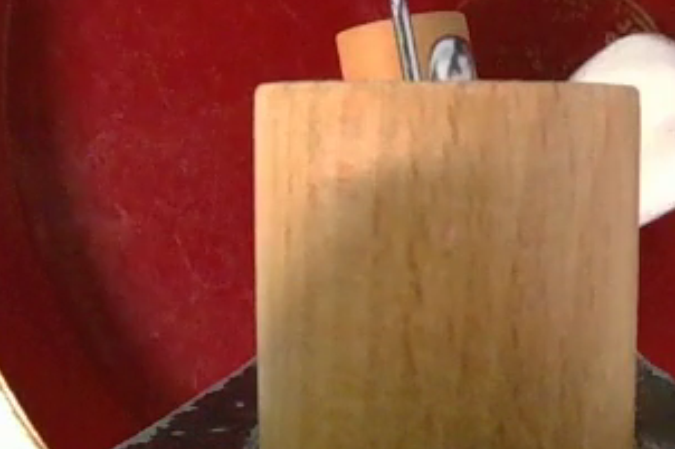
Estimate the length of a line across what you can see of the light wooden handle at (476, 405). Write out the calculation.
Physical size ≈ 3.4 cm
Opposite edges: (260, 405), (633, 405)
Apparent size = 633 - 260 = 373 px
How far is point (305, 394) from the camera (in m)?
0.08
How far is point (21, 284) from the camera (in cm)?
24.3
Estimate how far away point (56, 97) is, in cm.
24.9
